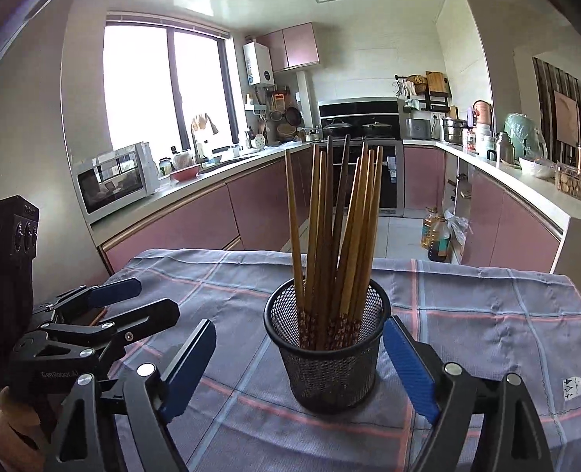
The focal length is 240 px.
Q: Using depth, how far is the chopsticks @ x=336, y=238 from the holder @ x=327, y=356? Measure in inches.
A: 3.8 in
Q: How far does the chopsticks @ x=336, y=238 lie from the point of view of this shot? Measure in inches.
A: 7.5 in
Q: Looking at this photo, is the holder @ x=327, y=356 or the point at x=463, y=220 farther from where the picture was taken?
A: the point at x=463, y=220
Q: In this picture, how far from the camera is the point at x=194, y=296? Measure in inches.
A: 13.9 in
Q: Does the point at x=141, y=195 or the point at x=393, y=238 sit farther from the camera?
A: the point at x=393, y=238
Q: How far into the scene is the point at x=484, y=198, counting from the camera? Measure in inches.
A: 32.9 in
